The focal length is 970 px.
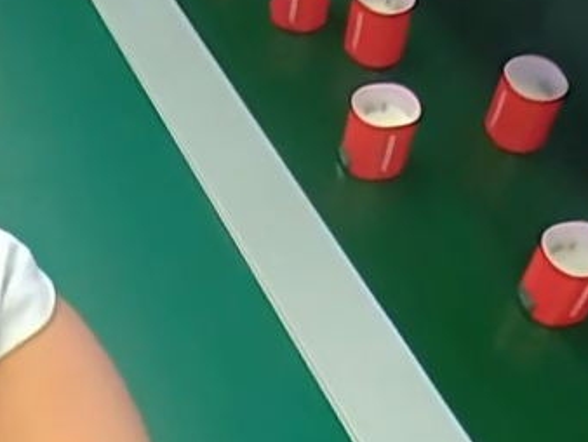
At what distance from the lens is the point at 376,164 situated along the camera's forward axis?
1.513 feet

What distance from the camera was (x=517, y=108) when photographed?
47.7 centimetres

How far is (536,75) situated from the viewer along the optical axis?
0.48 metres

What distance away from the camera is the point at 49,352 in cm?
29.4

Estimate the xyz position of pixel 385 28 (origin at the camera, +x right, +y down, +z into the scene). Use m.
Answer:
(0.045, -0.097, 0.505)

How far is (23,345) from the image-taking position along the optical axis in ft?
0.94

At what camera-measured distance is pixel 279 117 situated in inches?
24.39

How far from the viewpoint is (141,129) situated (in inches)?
19.41

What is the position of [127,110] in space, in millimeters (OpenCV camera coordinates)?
(-85, -56, 495)

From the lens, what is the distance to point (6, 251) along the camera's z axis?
29.9 centimetres

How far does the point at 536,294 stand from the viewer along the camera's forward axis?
41.4 cm

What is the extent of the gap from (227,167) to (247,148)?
0.044 feet

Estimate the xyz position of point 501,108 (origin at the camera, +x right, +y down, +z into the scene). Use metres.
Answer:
(0.098, -0.053, 0.477)
